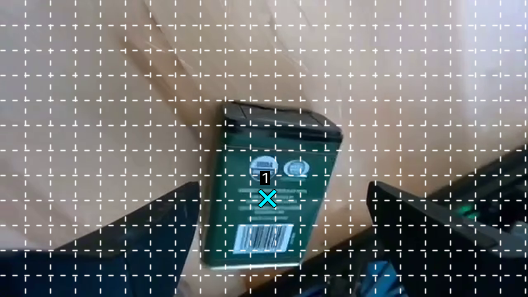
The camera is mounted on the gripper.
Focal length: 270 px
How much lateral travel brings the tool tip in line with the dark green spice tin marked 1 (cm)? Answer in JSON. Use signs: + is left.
{"left_cm": 0.8}
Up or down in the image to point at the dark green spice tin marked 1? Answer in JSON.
{"result": "down"}
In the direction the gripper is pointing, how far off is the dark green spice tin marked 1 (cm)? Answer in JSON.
{"result_cm": 1.6}
